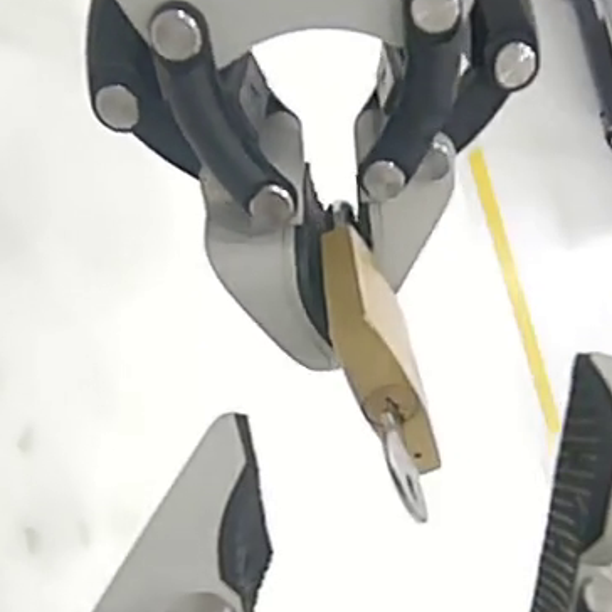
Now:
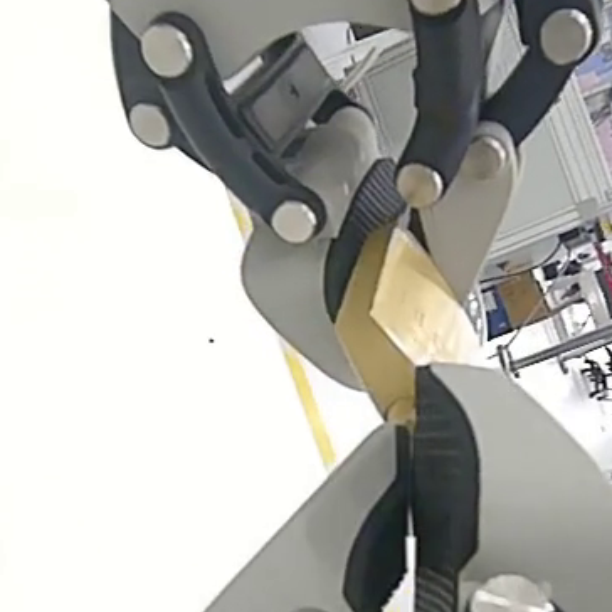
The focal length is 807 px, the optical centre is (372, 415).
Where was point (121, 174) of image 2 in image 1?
[329, 65]
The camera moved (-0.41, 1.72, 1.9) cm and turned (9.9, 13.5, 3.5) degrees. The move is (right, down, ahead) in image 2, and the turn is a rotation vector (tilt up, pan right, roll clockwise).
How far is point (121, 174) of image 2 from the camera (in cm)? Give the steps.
Same point in image 1: (329, 65)
Lens distortion: small
Corrected for the turn = (329, 65) rotated by (-9.9, -13.5, -3.5) degrees = (123, 219)
Shift in y = 219 - 174 = 45 px
Pixels from centre = 219 - 415 = -196 px
Depth = (focal length * move down - pixels from centre * move ahead) / shift = (807 * 1.72 - (-196) * 1.9) / 45 = (1388.04 - (-372.4)) / 45 = 1760.44 / 45 = 39.1 cm
